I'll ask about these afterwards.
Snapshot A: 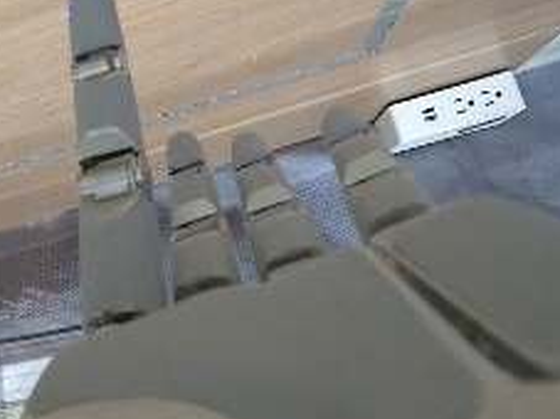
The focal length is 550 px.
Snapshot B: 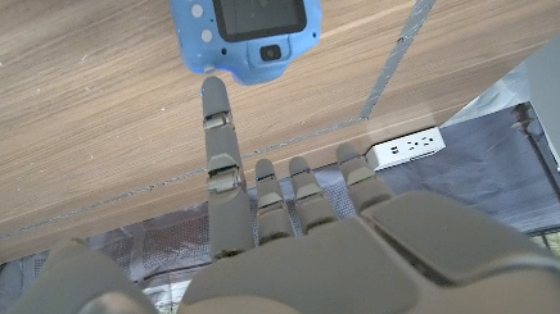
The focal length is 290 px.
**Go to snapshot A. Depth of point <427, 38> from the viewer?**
Roughly 20.0 in.

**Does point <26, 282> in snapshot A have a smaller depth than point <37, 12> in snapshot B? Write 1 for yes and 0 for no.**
0

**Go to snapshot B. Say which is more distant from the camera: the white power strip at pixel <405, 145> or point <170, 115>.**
The white power strip at pixel <405, 145>.

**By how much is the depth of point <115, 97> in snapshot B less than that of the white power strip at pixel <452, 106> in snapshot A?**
17.9 in.

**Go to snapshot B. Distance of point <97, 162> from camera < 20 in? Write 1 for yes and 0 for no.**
1

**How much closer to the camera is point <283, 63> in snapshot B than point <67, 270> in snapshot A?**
20.4 in.

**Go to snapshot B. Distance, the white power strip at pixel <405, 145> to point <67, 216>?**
Roughly 27.8 in.

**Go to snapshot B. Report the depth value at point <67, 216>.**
Roughly 19.3 in.

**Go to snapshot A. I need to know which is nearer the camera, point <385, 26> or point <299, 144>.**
Point <385, 26>.

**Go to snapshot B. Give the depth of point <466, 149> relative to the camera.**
Roughly 27.0 in.

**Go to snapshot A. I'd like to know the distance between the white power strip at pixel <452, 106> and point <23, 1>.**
Roughly 21.3 in.

